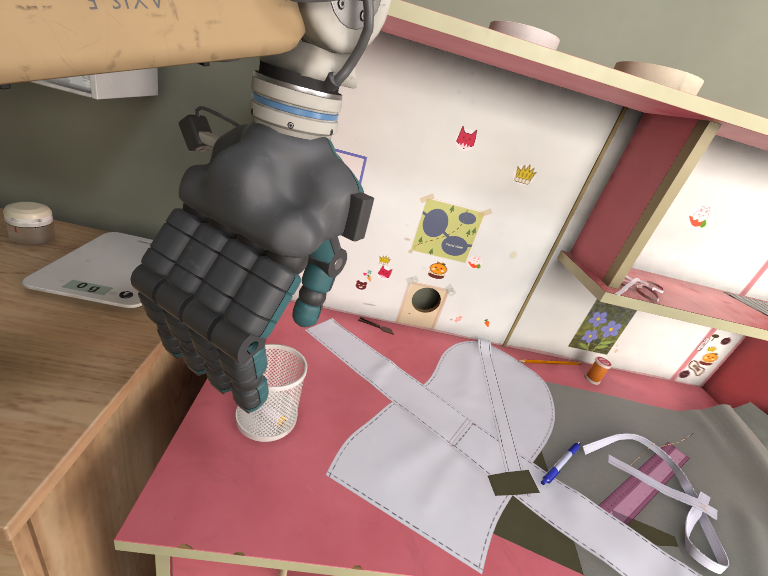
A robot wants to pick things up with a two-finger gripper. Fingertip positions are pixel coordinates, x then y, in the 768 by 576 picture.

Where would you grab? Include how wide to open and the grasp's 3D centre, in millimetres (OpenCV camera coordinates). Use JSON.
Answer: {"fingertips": [[551, 455], [570, 471]], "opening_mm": 32, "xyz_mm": [274, 272, 583]}

